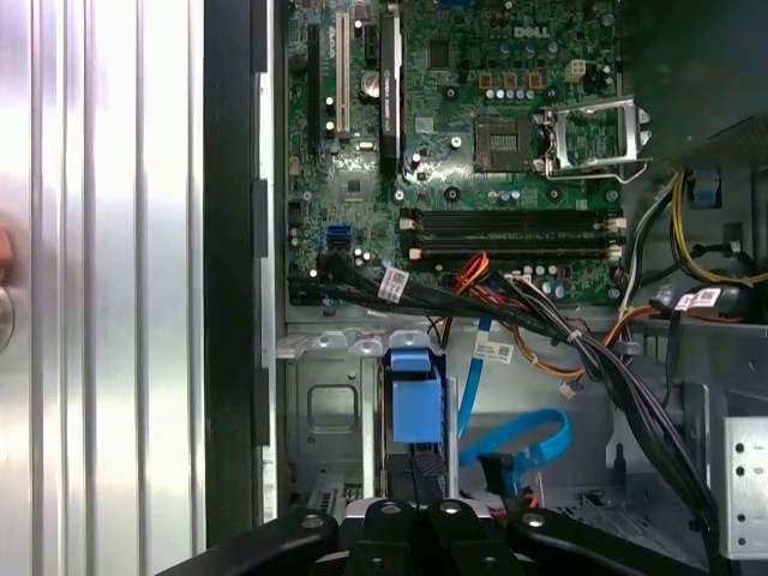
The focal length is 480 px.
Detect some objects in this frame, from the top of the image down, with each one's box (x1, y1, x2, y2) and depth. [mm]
- green motherboard: [287, 0, 620, 305]; 349 mm
- ribbed aluminum panel: [0, 0, 205, 576]; 358 mm
- black RAM slot: [307, 24, 322, 156]; 342 mm
- metal CPU socket bracket: [534, 95, 652, 184]; 344 mm
- yellow cable: [672, 173, 768, 284]; 333 mm
- black RAM slot: [416, 210, 606, 235]; 337 mm
- black RAM slot: [412, 239, 610, 259]; 332 mm
- black cable bundle: [314, 253, 730, 575]; 243 mm
- blue flat cable: [458, 318, 492, 438]; 307 mm
- blue plastic latch: [391, 349, 443, 443]; 205 mm
- blue plastic latch: [460, 409, 572, 493]; 178 mm

